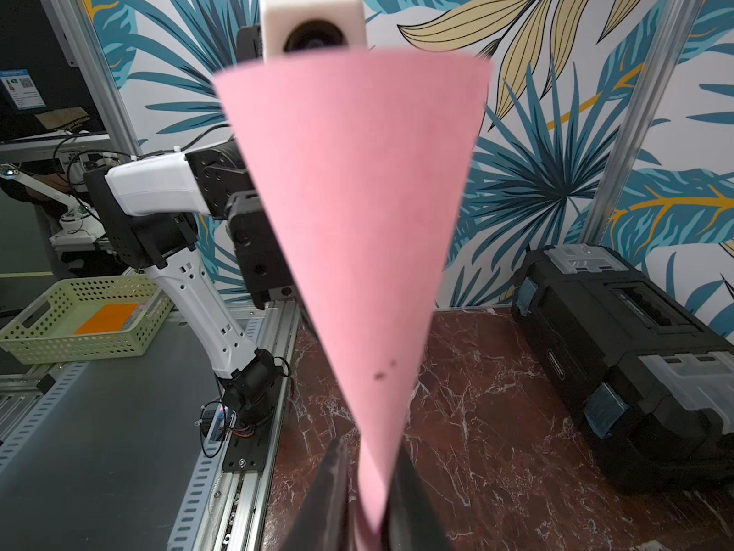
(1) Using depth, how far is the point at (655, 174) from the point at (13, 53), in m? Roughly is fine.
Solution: 1.27 meters.
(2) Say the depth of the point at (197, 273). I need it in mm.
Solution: 429 millimeters.
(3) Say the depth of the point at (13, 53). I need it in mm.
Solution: 581 millimeters.
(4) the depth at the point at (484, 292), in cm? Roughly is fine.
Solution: 87 centimeters.
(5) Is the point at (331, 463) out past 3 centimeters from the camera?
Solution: Yes.
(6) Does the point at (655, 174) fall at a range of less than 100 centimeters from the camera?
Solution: Yes.
